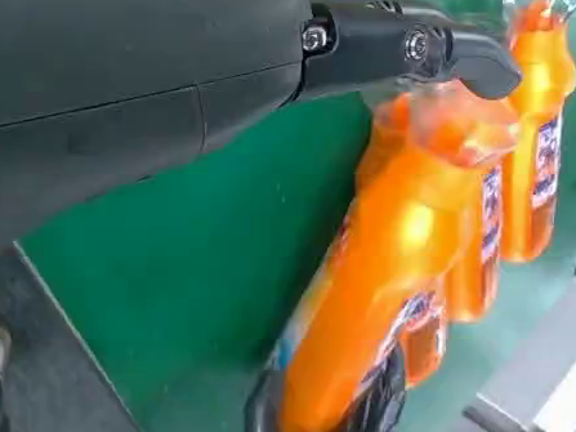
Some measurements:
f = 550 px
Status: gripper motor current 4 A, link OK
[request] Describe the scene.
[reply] Several orange plastic bottles with labels sit on a green surface, the nearest one tilted and blurry. A black robotic finger reaches across the top of the view, and another dark gripper part is at the bottom. Grey edges border the green surface.
[request] Work out which of the spot at pixel (523, 47) and the point at (384, 281) is closer to the camera. Tell me briefly.
[reply] Looks like the point at (384, 281).
[request] Which is closest to the camera between the spot at pixel (355, 178) and the spot at pixel (412, 176)? Answer in a sentence.
[reply] It's the spot at pixel (412, 176).
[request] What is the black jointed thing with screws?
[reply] It is a finger of a robotic gripper.
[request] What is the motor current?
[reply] 4 A
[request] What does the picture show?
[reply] A black robotic gripper is close to a group of orange bottles on a green surface.
